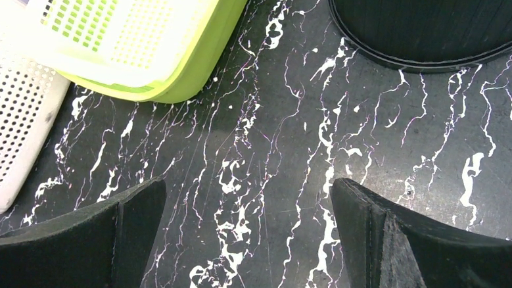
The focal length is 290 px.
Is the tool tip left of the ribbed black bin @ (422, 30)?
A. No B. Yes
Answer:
B
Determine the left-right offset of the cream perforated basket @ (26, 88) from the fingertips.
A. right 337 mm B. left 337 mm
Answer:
B
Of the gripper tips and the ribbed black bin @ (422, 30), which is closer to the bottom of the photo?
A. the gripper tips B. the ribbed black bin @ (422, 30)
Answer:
A
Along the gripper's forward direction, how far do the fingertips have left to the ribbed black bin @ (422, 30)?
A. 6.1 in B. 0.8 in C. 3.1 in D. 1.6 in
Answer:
A
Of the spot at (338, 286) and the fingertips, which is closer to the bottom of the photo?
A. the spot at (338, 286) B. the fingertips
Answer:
A
